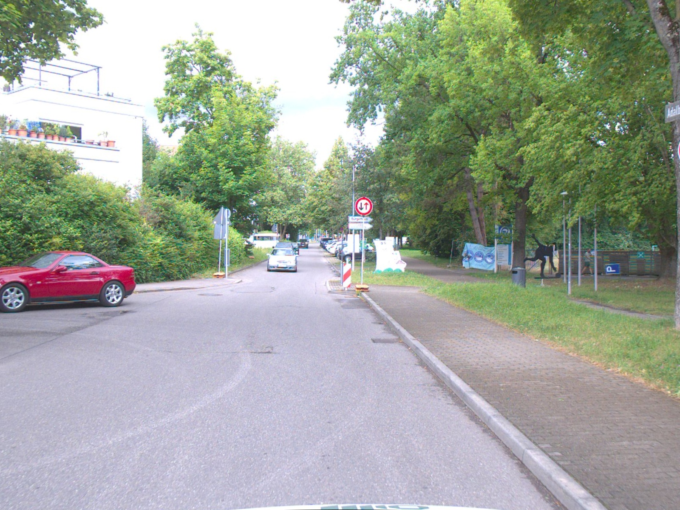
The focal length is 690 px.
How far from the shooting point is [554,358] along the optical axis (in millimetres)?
8812

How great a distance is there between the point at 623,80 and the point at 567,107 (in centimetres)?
1509

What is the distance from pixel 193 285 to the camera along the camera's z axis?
82.2 feet

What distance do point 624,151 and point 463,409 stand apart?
19732 mm

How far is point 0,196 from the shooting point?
64.5ft

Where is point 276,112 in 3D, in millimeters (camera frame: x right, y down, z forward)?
(-4844, -10325, 52220)

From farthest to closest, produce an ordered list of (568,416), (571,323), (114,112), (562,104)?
(114,112) → (562,104) → (571,323) → (568,416)

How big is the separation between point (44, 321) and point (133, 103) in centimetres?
2458

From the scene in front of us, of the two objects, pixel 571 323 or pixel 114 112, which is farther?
pixel 114 112

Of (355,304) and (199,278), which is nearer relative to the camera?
(355,304)

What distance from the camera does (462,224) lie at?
184 ft

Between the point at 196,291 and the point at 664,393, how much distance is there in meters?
17.7

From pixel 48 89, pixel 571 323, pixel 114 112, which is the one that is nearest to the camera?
pixel 571 323

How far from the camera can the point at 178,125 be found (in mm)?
49008

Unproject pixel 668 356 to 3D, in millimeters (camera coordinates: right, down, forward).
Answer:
(3785, 1116, 7921)

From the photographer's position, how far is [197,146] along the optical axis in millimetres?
46126

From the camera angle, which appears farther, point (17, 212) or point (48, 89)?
point (48, 89)

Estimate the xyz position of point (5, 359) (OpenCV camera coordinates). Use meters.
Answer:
(-4.40, 1.31, 9.02)

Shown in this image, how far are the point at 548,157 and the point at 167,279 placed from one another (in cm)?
1553

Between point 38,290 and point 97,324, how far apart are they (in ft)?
9.33

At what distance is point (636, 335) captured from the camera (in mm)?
9502

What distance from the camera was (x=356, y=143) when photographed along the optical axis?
41.2 metres

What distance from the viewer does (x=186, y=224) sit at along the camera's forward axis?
91.3 feet
